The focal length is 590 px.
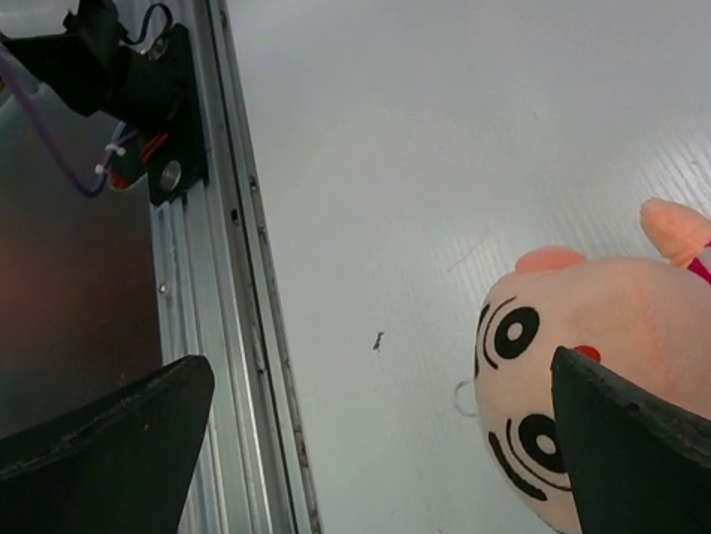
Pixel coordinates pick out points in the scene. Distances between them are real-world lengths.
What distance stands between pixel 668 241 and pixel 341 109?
0.922 ft

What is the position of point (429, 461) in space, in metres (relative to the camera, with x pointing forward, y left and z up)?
(0.319, -0.041, -0.107)

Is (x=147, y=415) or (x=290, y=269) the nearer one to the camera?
(x=147, y=415)

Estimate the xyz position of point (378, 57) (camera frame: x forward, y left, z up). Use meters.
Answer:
(0.437, -0.017, 0.153)

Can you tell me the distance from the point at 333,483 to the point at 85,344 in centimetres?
32.9

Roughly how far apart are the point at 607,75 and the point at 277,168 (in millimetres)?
254

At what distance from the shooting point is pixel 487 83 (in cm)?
36.8

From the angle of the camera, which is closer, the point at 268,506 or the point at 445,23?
the point at 268,506

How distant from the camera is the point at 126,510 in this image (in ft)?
0.343

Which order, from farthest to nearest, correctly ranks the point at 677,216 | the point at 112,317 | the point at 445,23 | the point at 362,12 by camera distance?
1. the point at 112,317
2. the point at 362,12
3. the point at 445,23
4. the point at 677,216

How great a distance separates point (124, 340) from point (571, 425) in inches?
18.82

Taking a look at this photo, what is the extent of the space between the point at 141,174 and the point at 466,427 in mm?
423

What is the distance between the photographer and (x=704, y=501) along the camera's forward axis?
0.070 meters

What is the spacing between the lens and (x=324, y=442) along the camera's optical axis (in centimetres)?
36.8

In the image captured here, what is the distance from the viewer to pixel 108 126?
0.669m

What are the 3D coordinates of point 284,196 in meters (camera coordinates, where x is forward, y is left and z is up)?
(0.457, 0.053, 0.053)

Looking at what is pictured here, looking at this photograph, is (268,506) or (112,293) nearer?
(268,506)

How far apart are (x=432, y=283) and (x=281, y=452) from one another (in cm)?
15.3

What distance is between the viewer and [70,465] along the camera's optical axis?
0.088 metres

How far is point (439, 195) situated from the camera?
367mm

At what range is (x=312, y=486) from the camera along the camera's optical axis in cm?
37.0

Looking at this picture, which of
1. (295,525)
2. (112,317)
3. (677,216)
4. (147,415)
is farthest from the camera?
(112,317)

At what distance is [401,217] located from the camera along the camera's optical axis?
381 mm
